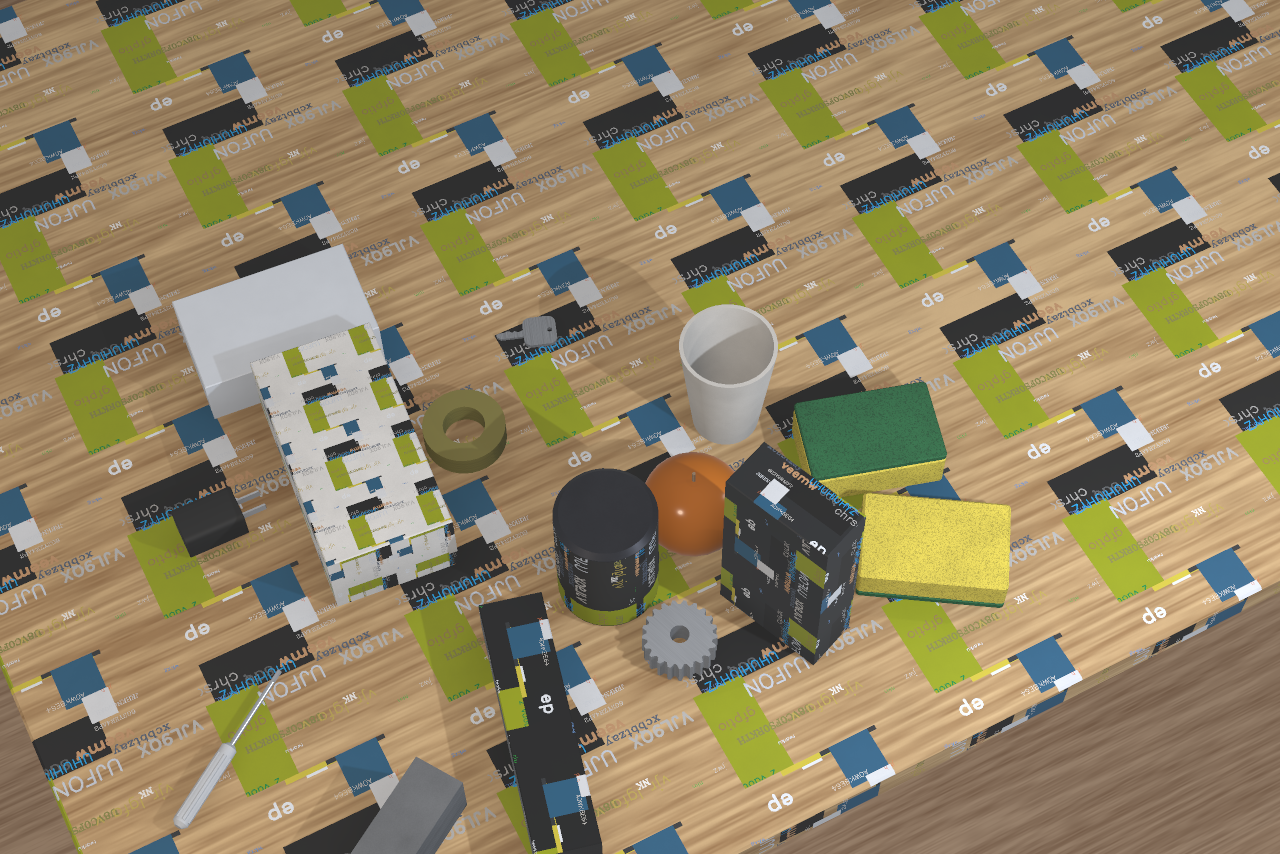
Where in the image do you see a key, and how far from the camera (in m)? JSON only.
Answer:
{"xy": [534, 332], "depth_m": 1.818}

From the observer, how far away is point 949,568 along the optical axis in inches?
66.08

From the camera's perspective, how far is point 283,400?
1.72 metres

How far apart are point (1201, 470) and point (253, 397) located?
2.368 feet

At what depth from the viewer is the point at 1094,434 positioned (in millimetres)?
1771

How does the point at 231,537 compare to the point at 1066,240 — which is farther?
the point at 1066,240

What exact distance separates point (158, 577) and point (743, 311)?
474mm

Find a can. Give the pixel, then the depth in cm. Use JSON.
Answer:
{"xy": [606, 546], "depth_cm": 160.2}

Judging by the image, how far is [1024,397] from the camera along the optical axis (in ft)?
5.87

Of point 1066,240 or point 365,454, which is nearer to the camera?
point 365,454

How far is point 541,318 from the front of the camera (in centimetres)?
182.5

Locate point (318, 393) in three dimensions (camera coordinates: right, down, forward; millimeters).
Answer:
(-237, -25, 1719)

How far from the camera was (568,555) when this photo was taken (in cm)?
161.5

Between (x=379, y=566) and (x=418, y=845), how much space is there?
0.708ft

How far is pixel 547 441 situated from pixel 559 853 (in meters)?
0.34

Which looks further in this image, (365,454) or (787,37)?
(787,37)

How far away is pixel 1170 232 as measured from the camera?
1.87 metres

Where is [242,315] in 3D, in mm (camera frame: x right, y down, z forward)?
(-304, -85, 1777)

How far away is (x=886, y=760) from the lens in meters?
1.64
